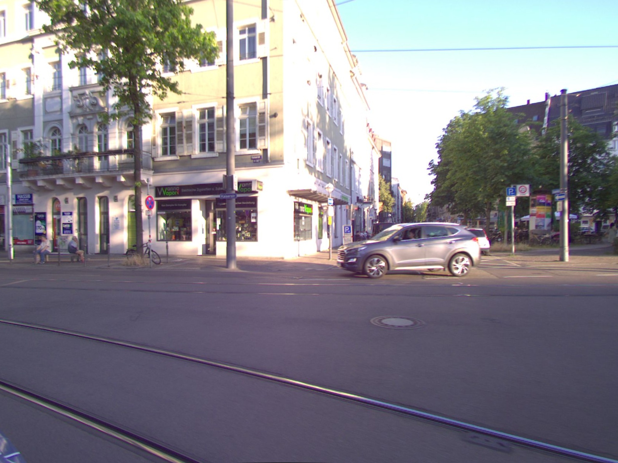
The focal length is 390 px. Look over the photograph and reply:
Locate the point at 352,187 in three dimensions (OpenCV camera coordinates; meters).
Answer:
(4.38, -4.37, 39.94)

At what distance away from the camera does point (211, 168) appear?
19.5 meters

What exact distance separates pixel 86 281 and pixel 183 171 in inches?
380

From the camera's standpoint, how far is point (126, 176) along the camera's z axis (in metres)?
20.3

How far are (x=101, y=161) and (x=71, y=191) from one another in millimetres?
2628

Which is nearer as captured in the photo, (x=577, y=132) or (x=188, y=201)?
(x=188, y=201)

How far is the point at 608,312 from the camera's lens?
6849 millimetres

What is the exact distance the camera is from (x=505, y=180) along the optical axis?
23259mm

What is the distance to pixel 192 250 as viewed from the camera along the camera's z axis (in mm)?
19820

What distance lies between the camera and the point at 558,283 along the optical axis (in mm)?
10827

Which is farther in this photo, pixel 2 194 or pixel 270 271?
pixel 2 194

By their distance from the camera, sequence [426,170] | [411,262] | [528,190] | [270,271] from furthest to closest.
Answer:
[426,170], [528,190], [270,271], [411,262]

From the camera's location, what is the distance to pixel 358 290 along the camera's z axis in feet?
30.9

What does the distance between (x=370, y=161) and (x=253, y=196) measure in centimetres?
3860

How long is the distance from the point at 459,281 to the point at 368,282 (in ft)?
8.82

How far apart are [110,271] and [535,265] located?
58.6 feet

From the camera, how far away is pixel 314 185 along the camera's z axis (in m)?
24.0

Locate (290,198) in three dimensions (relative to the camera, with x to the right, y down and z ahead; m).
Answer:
(-0.96, -1.62, 19.48)

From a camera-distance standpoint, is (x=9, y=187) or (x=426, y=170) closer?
(x=9, y=187)

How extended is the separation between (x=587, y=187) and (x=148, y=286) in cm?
3203

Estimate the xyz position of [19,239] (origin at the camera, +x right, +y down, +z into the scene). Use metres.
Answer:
(-18.25, 0.46, 23.26)

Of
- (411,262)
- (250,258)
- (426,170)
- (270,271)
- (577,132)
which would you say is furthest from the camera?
(426,170)

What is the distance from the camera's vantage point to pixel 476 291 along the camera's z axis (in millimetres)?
9332
